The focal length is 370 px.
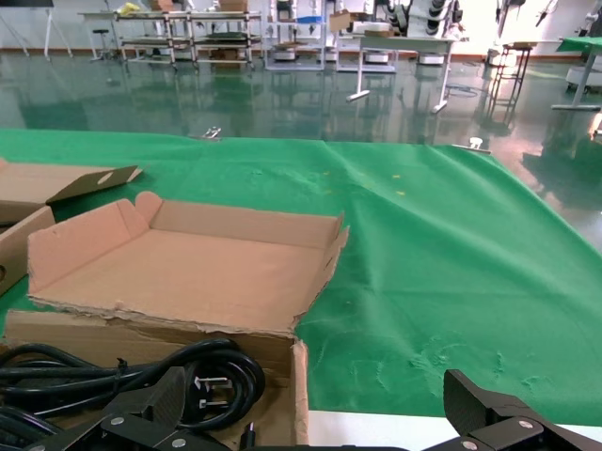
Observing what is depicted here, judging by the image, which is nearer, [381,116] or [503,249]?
[503,249]

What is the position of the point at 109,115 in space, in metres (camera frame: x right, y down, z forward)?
(-1.785, -1.038, 3.375)

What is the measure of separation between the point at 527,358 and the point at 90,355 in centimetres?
34.4

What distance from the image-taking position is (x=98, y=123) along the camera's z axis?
318.2 centimetres

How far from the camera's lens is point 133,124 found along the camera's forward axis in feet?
10.378

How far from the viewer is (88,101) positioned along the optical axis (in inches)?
146.88

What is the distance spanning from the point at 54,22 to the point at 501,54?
232.10 inches

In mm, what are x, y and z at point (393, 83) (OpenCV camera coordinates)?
(988, -1573, 3999)

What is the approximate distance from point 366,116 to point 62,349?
3.147m

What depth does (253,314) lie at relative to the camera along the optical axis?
288 millimetres

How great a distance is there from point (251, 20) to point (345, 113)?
7.704 ft

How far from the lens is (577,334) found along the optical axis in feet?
1.024

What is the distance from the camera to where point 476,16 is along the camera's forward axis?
3.986 m

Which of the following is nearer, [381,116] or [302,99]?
[381,116]

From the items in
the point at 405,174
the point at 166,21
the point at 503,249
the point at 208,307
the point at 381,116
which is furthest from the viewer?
the point at 166,21

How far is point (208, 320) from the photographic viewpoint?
0.278 m

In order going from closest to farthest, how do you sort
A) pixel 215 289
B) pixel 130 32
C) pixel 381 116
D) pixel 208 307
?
pixel 208 307 < pixel 215 289 < pixel 381 116 < pixel 130 32

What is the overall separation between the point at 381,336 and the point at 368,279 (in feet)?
0.245

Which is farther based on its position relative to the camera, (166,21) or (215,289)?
(166,21)

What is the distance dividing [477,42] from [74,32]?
17.766 ft

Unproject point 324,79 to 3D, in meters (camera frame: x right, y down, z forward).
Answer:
(0.242, -1.700, 4.218)

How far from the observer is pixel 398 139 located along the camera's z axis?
2.736 meters

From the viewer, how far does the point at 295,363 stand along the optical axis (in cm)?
23.3
